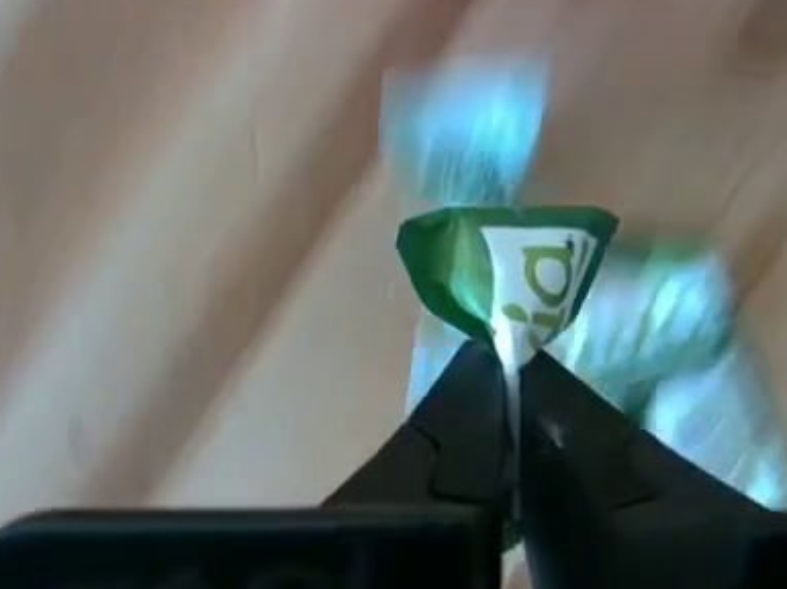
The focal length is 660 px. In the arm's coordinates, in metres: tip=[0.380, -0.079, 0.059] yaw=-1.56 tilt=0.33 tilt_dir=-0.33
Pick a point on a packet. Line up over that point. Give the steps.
Packet: at (510, 279)
Going straight down, the gripper lands at: (463, 330)
Offset right in the picture ≈ -0.003 m
Offset up in the picture ≈ 0.018 m
Picture right, in the arm's axes = (cos(yaw), sin(yaw)) = (cos(-1.56), sin(-1.56)) = (0.011, -1.000)
Picture up, in the arm's axes = (-sin(yaw), cos(yaw)) = (1.000, 0.011)
Move = offset right × picture right + offset up × picture up = -0.003 × (0.011, -1.000) + 0.018 × (1.000, 0.011) = (0.018, 0.003) m
Goal = tip + move = (0.380, -0.079) + (0.018, 0.003) = (0.398, -0.076) m
Length of the move = √(0.018² + 0.003²) = 0.018 m
Lined up already (within 0.02 m)? 0.018 < 0.02, so yes
